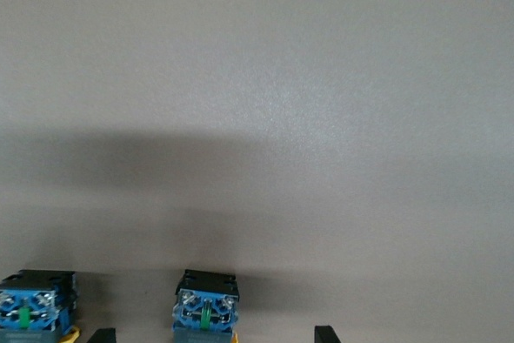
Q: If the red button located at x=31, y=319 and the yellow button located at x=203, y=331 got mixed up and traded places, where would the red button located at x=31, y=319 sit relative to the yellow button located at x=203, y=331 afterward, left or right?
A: Right.
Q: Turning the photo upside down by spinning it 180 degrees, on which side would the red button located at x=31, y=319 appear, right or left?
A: Right.
